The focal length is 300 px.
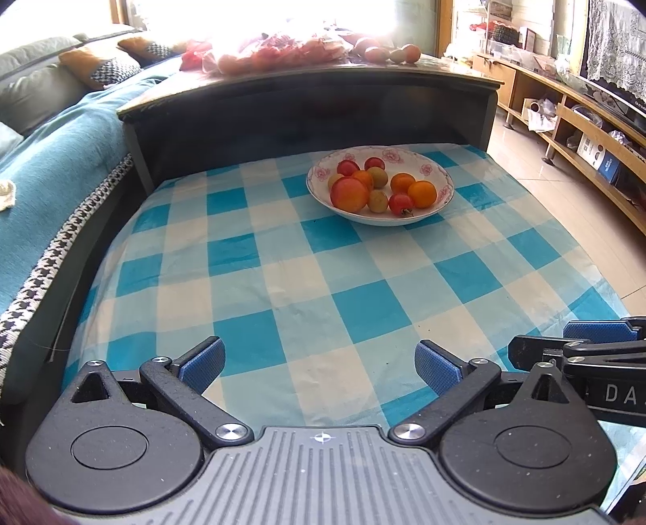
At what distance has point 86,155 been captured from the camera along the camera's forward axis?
1.018 ft

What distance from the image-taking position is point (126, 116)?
33.0cm

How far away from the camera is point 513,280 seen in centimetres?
27.2

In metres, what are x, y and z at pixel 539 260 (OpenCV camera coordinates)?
(0.247, -0.015, 0.285)

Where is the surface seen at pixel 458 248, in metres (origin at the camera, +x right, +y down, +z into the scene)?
(0.147, -0.028, 0.310)

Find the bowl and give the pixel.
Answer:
(380,190)

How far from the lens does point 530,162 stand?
1044 millimetres

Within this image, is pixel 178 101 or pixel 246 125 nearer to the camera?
pixel 178 101

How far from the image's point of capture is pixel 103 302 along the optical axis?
261 mm

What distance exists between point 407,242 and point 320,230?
0.319 ft

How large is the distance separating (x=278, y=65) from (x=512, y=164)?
3.588ft

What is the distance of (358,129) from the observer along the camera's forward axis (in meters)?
0.447

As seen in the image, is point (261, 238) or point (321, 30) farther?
point (321, 30)

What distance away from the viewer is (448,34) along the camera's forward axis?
6.061 ft

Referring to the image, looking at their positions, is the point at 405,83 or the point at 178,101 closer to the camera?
the point at 178,101

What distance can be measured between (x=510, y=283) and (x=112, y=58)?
1.580 meters

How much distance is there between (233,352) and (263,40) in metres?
0.415

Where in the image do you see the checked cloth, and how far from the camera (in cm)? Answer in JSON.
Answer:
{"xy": [282, 282], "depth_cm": 28.6}

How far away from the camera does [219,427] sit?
6.2cm
